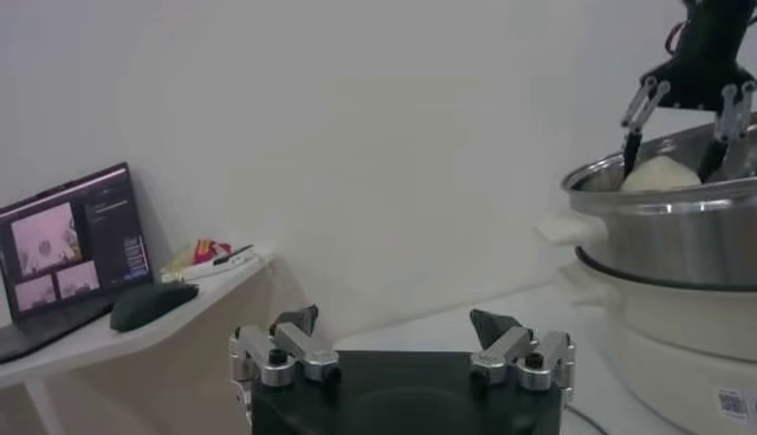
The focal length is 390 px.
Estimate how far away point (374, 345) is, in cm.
66.4
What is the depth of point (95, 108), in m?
0.764
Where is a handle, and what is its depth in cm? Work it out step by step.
Position in the image: (569, 228)
Endpoints: (535, 228), (605, 228)
Apparent span = 605 - 535 = 70 px
Real span: about 6.1 cm
Distance = focal length * real span / apparent span = 390 * 6.1 / 70 = 34.0 cm
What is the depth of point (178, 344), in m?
0.819
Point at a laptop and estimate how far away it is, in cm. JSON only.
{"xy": [75, 260], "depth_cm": 78.6}
